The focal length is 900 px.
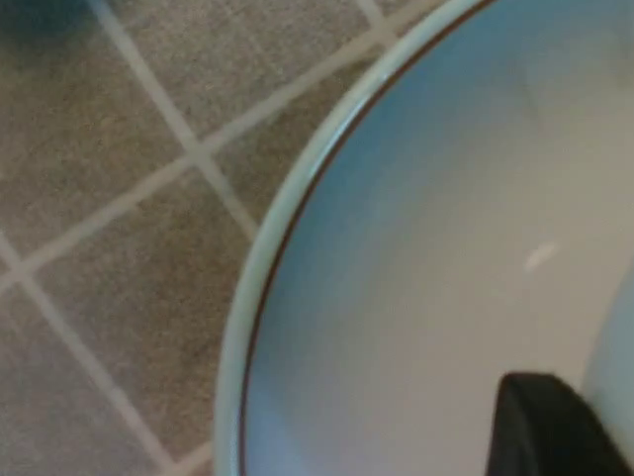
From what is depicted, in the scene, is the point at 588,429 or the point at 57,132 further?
the point at 57,132

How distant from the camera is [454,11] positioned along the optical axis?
14.3cm

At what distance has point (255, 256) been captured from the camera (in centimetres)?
14.3

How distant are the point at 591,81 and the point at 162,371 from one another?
9.1 centimetres

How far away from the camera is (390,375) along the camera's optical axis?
162mm

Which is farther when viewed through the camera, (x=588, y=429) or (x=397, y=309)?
(x=397, y=309)

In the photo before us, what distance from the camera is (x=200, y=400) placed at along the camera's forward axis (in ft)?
0.54

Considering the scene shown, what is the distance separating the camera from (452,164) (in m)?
0.16

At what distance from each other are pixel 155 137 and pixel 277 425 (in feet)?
0.18

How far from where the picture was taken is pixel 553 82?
15.5cm

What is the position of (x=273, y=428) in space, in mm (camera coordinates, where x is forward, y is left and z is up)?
(153, 7, -32)

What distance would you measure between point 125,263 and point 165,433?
0.03 m

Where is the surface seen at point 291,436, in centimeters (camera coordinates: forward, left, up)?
(15.5, 0.4, -3.4)

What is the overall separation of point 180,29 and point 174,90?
0.01 meters

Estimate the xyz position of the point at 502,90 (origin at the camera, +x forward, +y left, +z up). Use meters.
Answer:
(0.153, -0.031, 0.025)

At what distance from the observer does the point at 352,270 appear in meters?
0.15

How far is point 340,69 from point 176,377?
63mm

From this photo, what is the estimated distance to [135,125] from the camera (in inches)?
6.13

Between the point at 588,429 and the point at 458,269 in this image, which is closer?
the point at 588,429

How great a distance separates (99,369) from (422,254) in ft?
0.20

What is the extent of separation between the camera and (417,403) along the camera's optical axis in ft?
0.54
